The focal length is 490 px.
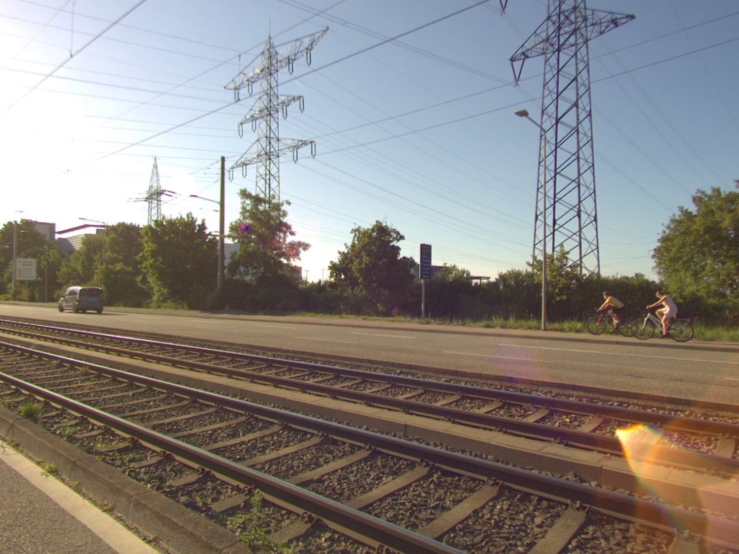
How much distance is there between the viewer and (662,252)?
29.1m

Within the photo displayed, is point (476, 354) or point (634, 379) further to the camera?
point (476, 354)

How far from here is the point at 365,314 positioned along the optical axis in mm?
28982

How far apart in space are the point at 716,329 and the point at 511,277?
345 inches

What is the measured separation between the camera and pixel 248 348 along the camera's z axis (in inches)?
496

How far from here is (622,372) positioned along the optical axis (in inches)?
384

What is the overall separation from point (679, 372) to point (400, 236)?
19977mm

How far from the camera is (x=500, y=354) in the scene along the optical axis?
12.5 m

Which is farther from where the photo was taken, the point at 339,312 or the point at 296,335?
the point at 339,312

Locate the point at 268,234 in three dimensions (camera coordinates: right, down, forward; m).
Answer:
(-7.41, -2.99, 35.53)

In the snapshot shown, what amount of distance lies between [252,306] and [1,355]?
2160 cm

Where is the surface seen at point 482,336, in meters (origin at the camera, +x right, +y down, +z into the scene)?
(4.28, 2.20, 19.03)

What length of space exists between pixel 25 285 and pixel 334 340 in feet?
262

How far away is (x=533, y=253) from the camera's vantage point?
1005 inches

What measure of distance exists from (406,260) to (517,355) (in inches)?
693

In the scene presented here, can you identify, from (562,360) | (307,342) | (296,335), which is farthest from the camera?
(296,335)

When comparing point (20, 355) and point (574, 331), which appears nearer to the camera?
point (20, 355)

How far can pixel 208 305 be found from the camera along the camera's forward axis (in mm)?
36003

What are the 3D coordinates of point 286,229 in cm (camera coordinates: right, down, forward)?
(-621, -348, 3628)

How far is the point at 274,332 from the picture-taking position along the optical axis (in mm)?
18869

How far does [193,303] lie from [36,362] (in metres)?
28.0

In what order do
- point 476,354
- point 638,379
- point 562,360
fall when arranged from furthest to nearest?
point 476,354 → point 562,360 → point 638,379

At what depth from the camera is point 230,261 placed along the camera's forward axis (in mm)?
38119
